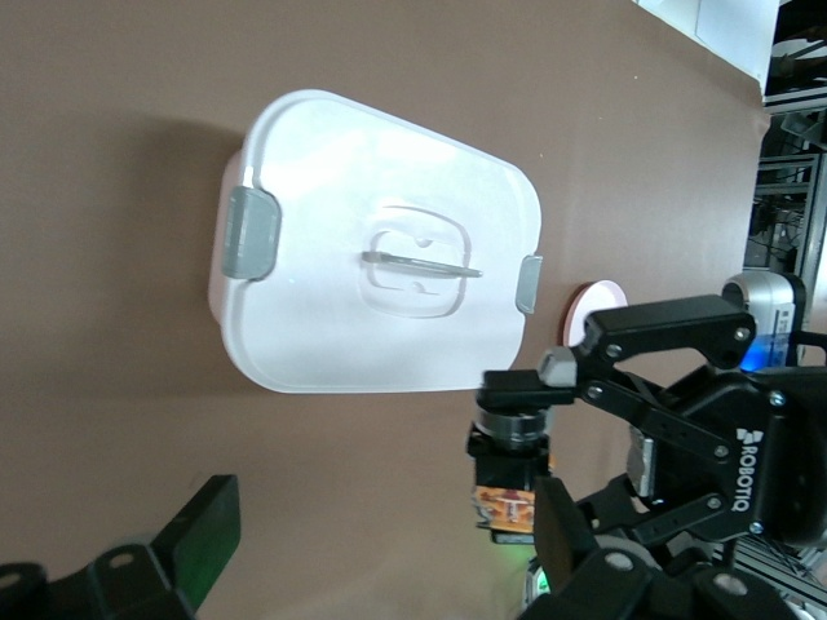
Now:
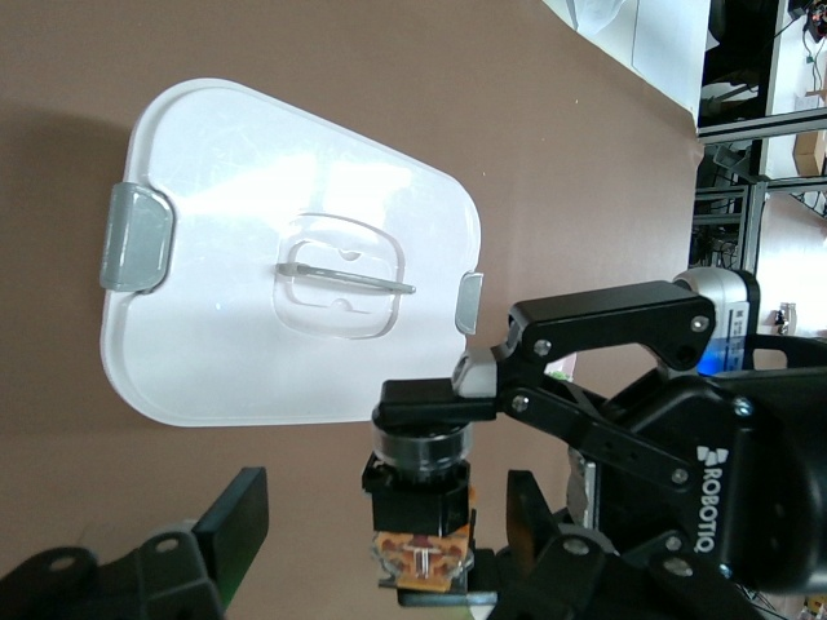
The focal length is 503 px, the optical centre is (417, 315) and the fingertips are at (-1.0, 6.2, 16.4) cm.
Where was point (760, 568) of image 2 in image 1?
[785, 526]
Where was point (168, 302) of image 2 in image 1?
[276, 288]
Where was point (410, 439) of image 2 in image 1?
[505, 417]
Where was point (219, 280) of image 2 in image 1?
[315, 268]
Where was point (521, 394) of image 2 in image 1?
[595, 385]
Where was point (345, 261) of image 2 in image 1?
[419, 248]
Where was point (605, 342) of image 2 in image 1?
[664, 347]
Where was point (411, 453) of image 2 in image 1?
[506, 427]
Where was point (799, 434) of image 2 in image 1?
[821, 423]
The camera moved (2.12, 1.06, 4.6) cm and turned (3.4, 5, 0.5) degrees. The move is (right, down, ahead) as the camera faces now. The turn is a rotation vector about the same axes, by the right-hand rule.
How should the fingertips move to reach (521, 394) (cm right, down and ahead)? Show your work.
Same point in image 1: (595, 385)
Lens distortion: small, but the point shifts too little to triangulate reliably
Depth ≈ 18.4 cm
Right of the camera = (x - centre x) × depth / focal length = (521 - 417) × 18.4 / 503 = 3.8 cm
Down from the camera = (y - centre y) × depth / focal length = (394 - 315) × 18.4 / 503 = 2.9 cm
Offset = (right, down, depth) - fingertips = (3.8, 2.9, 18.4) - (-1.0, 6.2, 16.4) = (4.8, -3.3, 2.0) cm
Between the fingers? no
